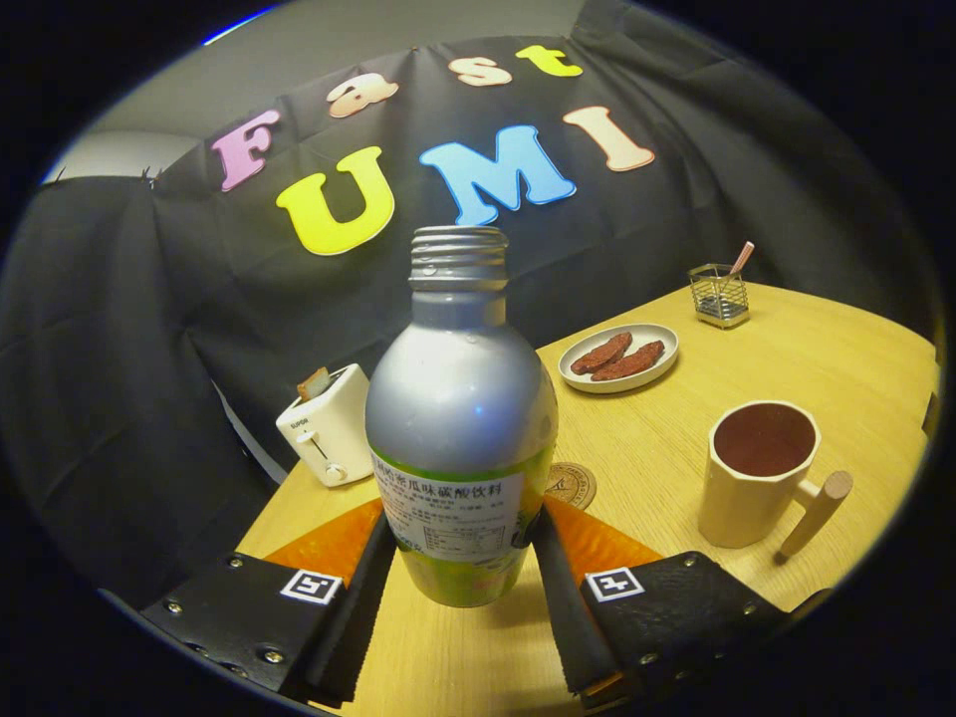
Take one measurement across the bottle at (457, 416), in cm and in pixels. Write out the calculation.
Actual size: about 5.7 cm
Edges: (365, 416), (557, 416)
Size in the image = 557 - 365 = 192 px
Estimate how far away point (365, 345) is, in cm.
76.0
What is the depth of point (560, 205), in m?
0.684
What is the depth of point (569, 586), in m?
0.071
